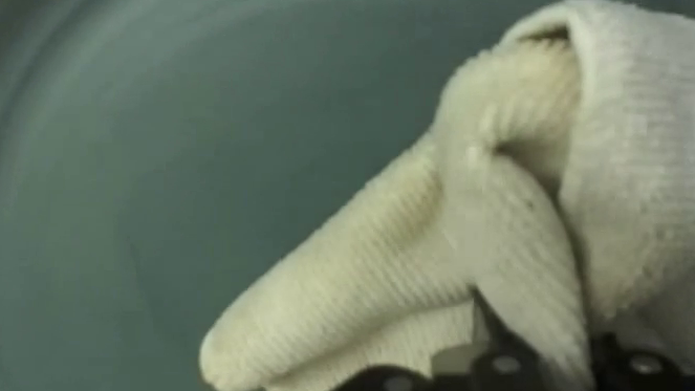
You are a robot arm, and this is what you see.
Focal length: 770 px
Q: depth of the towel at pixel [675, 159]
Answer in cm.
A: 13.7 centimetres
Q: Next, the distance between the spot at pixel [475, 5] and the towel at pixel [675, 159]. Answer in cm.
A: 5.9 centimetres
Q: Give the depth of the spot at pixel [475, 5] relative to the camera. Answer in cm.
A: 17.3 centimetres
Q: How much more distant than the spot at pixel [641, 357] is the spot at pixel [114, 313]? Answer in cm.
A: 6.9 centimetres
